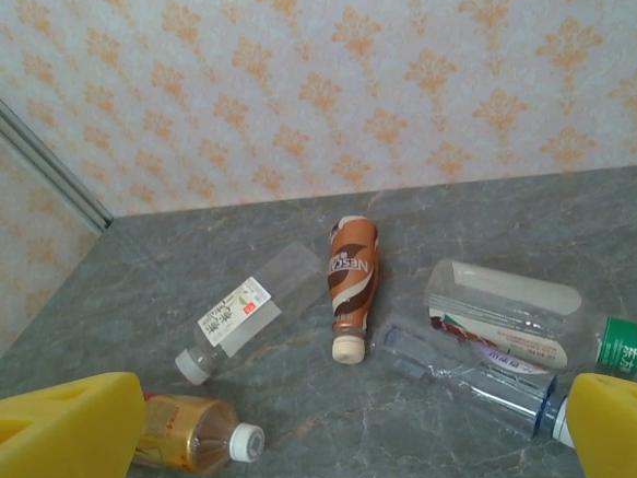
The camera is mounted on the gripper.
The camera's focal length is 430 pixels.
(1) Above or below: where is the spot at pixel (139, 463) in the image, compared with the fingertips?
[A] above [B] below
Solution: [B] below
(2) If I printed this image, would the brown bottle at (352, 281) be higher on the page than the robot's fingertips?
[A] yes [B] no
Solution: [A] yes
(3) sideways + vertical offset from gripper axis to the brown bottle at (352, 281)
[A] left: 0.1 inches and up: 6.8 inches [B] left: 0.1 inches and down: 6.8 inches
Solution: [B] left: 0.1 inches and down: 6.8 inches
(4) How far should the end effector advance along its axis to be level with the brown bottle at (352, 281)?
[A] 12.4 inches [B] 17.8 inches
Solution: [A] 12.4 inches
